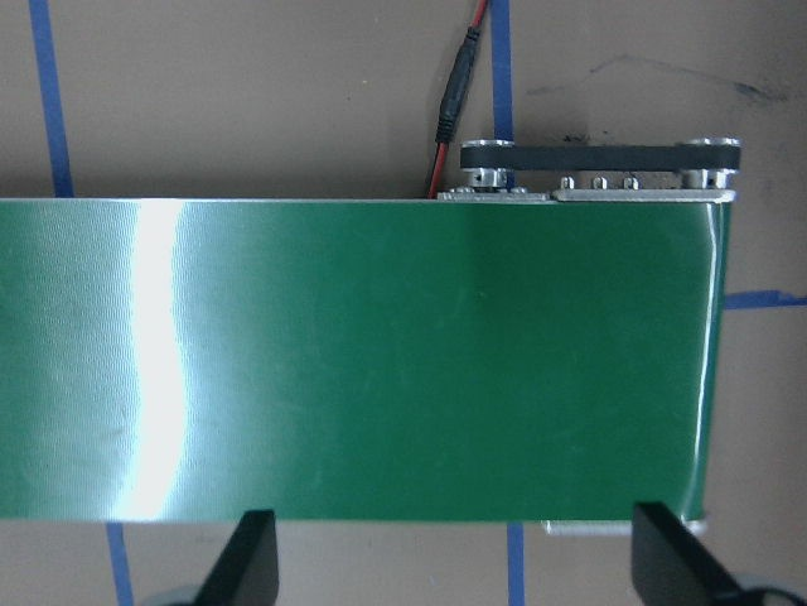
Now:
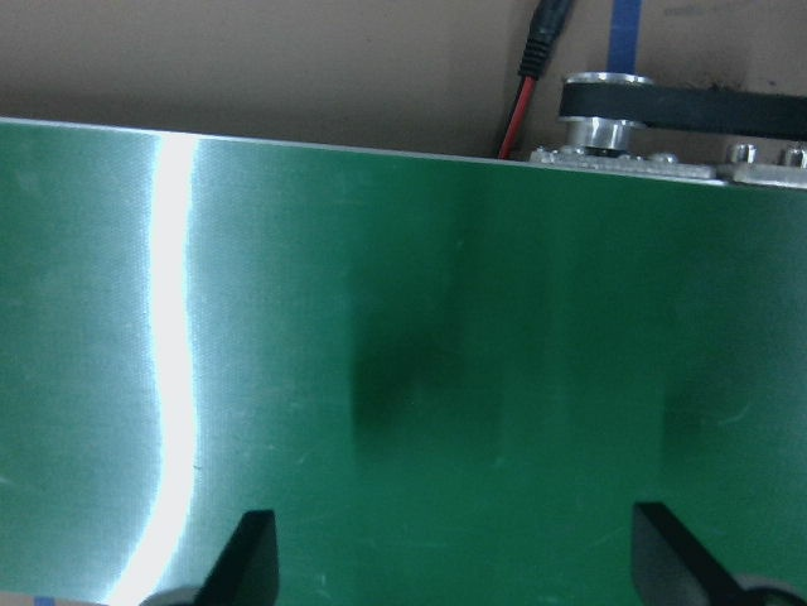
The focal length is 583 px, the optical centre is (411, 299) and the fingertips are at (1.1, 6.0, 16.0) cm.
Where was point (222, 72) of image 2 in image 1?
[234, 154]
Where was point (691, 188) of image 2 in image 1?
[535, 207]
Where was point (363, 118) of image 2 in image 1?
[334, 176]
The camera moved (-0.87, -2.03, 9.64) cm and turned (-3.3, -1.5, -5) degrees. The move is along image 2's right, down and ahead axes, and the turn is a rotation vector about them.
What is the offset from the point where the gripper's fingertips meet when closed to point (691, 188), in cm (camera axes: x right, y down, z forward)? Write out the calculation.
Match in image 1: (535, 207)
Lens distortion: small
With the camera's turn undone = (535, 207) rotated by (3.3, 1.5, 5) degrees = (562, 184)
Parallax in x = 562 - 691 = -129 px
Pixels from centre = 562 - 411 = 151 px
Depth = (focal length * move right - pixels from centre * move ahead) / parallax = (583 * (-0.87) - 151 * 9.64) / (-129) = (-507.21 - 1455.64) / (-129) = -1962.85 / (-129) = 15.2 cm
Right of the camera = (x - centre x) * depth / focal length = (691 - 411) * 15.2 / 583 = 7.3 cm
Down from the camera = (y - centre y) * depth / focal length = (188 - 299) * 15.2 / 583 = -2.9 cm
From the fingertips = (right, down, depth) - fingertips = (7.3, -2.9, 15.2) - (1.1, 6.0, 16.0) = (6.2, -8.9, -0.8) cm
Is that point where the fingertips would close? no
